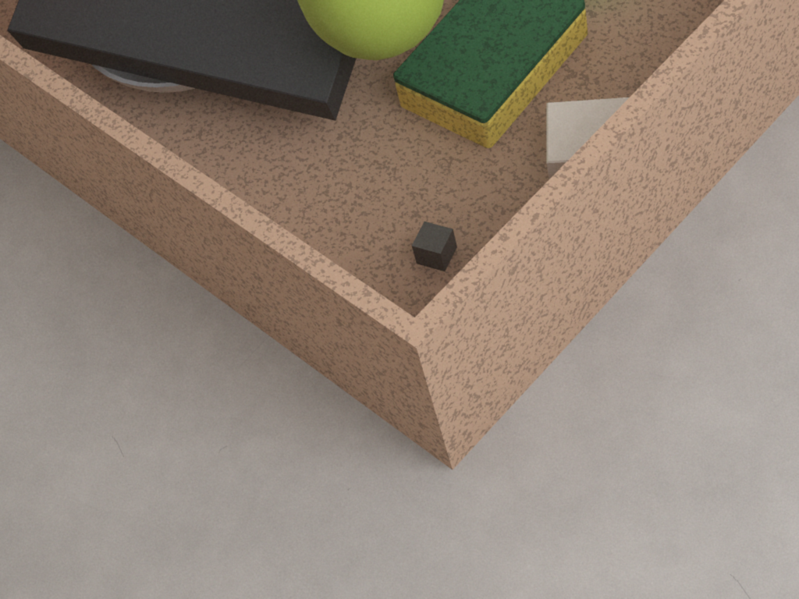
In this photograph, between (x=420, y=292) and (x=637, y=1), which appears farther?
(x=637, y=1)

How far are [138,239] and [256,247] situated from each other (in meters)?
0.175

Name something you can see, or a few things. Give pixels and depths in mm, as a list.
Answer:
- block [434, 246]: 873 mm

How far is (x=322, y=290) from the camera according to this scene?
2.482 ft

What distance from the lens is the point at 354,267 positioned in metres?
0.896

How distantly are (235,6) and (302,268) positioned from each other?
9.36 inches

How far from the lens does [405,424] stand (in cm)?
82.0

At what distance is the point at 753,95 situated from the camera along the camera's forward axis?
0.865 m

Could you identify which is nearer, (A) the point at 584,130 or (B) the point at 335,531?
(B) the point at 335,531

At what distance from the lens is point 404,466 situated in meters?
0.824

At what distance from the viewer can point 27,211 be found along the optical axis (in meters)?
0.962

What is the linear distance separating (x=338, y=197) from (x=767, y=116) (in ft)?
0.815

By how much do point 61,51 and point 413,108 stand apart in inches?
8.46

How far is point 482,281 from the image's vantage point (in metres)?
0.735

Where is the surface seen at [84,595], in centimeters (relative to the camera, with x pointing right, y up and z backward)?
(-16.1, -15.1, -81.3)

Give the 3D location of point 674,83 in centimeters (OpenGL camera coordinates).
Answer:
(13.5, 10.6, -78.2)

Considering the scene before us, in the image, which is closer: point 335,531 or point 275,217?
point 335,531

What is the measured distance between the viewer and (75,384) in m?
0.886
